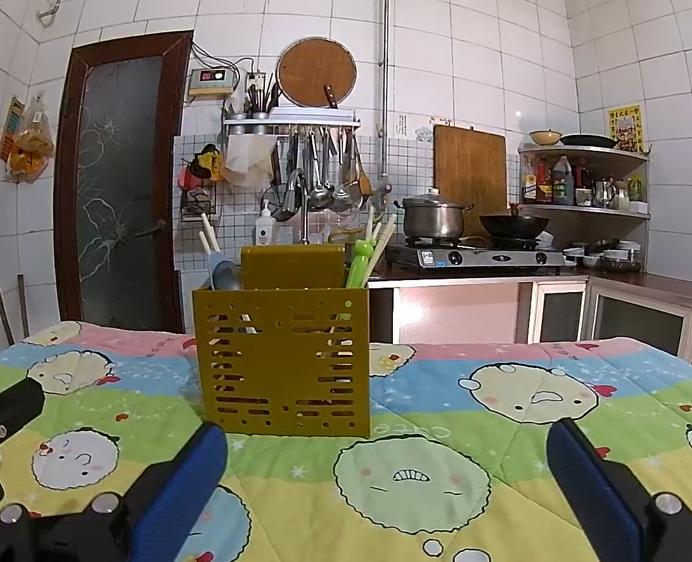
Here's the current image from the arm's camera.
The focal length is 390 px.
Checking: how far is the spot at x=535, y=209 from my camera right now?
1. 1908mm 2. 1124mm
1.
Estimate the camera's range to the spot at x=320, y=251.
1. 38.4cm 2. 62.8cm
1.
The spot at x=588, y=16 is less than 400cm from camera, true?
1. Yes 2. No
1.
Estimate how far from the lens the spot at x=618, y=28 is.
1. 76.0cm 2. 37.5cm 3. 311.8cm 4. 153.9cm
4.
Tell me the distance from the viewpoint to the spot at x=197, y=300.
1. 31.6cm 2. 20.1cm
1.
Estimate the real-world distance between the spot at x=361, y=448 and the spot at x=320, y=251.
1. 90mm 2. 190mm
2.
